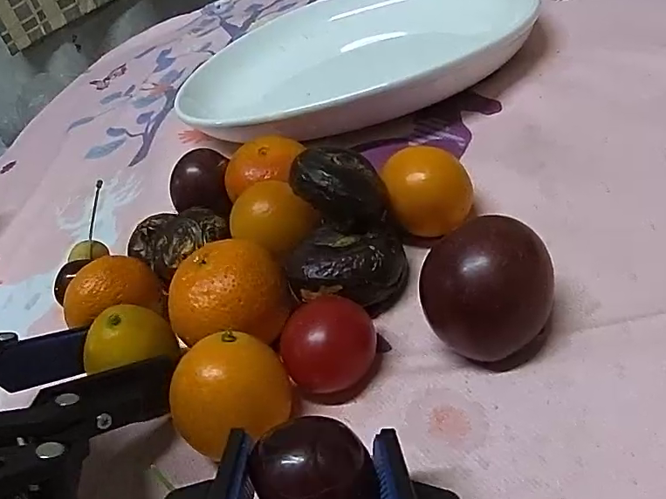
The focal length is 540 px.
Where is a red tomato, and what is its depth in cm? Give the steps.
Location: (327, 335)
Opposite edges: (328, 296), (328, 393)
Size in pixels = 393 − 296 = 97 px
Physical size ≈ 3.0 cm
Distance from the camera = focal length × physical size ÷ size in pixels = 540 × 3.0 ÷ 97 = 16.7 cm
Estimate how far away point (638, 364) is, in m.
0.131
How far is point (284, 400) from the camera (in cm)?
15.3
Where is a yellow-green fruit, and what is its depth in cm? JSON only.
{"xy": [124, 335], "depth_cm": 17.7}
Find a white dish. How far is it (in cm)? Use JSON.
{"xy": [366, 56], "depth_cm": 36.0}
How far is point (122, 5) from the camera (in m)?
1.160
